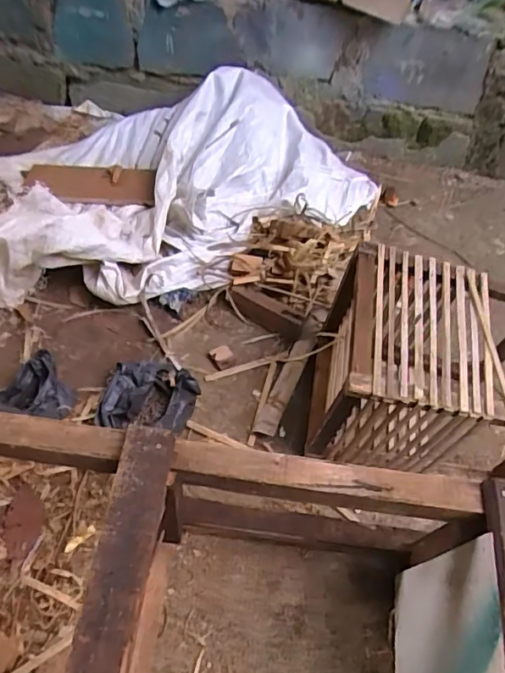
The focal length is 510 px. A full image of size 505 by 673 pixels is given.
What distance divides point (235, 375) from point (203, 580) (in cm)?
41.6

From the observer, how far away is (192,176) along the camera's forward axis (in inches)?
51.34

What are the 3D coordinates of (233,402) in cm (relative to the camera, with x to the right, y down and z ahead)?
(-4.0, 13.8, 105.9)

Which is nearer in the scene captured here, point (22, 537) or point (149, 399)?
point (22, 537)

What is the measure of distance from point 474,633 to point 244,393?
1.982 feet

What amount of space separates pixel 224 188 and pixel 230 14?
0.524m

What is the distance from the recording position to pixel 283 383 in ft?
3.572

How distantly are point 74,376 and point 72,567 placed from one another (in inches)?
15.15

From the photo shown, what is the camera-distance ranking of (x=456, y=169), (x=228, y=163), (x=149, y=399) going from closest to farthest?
(x=149, y=399), (x=228, y=163), (x=456, y=169)

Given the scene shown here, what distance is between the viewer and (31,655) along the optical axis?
2.541ft

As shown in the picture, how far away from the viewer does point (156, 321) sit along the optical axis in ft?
3.840

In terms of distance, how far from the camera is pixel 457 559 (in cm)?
65.9

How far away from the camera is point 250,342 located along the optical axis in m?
1.163

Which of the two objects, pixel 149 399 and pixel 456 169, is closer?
pixel 149 399

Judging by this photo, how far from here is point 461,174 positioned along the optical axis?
162.6 centimetres

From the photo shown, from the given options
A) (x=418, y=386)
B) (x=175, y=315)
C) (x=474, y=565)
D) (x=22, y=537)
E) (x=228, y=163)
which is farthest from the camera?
(x=228, y=163)

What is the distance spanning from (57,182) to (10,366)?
1.902 feet

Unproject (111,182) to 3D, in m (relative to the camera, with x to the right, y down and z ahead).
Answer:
(-0.369, -0.402, 1.350)

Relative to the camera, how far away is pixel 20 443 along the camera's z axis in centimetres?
60.5

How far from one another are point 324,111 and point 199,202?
0.609 metres

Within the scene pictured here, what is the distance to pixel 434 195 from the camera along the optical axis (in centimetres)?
158.1

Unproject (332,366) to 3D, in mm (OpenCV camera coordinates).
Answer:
(166, 64, 1066)

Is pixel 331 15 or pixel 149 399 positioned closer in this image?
pixel 149 399
